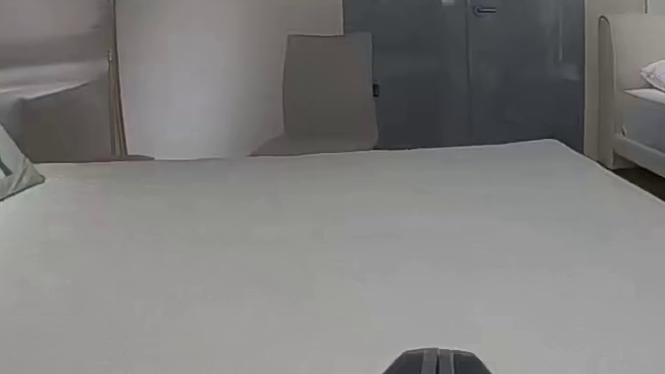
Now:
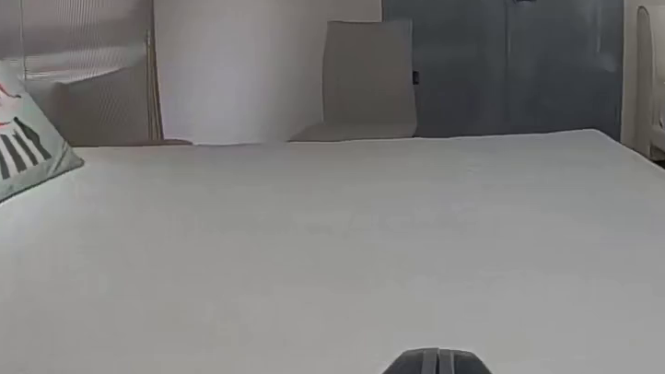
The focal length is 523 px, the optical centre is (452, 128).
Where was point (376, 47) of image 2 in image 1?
[337, 60]
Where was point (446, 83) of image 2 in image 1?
[407, 95]
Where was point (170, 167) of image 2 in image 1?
[135, 182]
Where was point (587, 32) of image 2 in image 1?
[548, 42]
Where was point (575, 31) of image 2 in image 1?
[536, 42]
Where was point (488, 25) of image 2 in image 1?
[449, 37]
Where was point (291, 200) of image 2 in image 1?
[249, 214]
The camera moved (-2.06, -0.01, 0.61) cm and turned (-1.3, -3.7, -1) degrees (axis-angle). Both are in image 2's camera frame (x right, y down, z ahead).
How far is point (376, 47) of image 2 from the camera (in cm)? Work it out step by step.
In image 1: (337, 60)
Lens distortion: small
Corrected for the turn = (337, 60) rotated by (1.3, 3.7, 1) degrees = (373, 47)
Parallax in x = 373 - 376 = -3 px, too small to triangulate
Depth ≈ 209.5 cm
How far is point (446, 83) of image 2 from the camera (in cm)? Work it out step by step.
In image 1: (407, 95)
Lens distortion: small
Corrected for the turn = (407, 95) rotated by (1.3, 3.7, 1) degrees = (442, 83)
Parallax in x = 442 - 446 = -4 px, too small to triangulate
Depth ≈ 299.5 cm
